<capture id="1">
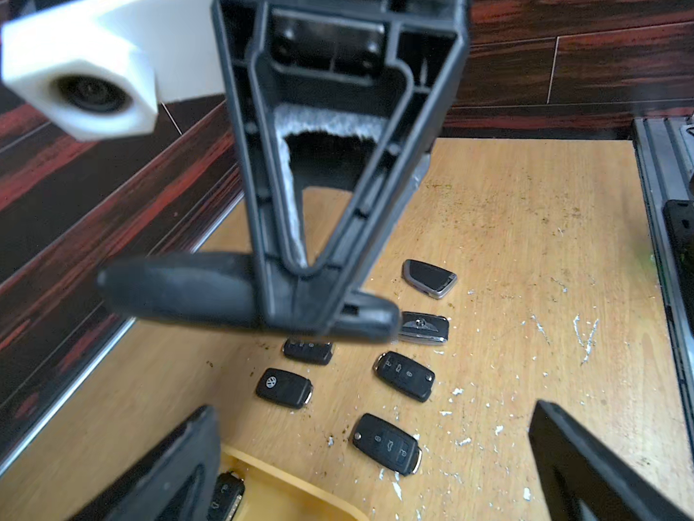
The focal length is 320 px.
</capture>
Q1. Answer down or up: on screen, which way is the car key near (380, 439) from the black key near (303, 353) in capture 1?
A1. Down

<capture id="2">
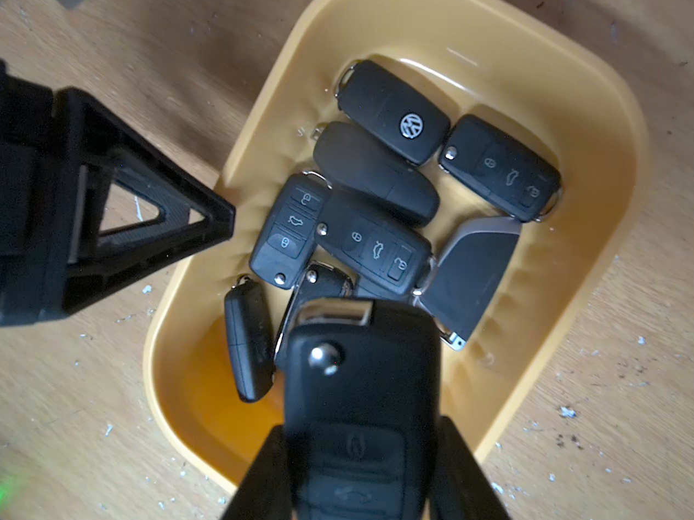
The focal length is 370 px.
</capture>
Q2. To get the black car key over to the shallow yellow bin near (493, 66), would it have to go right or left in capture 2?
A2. Right

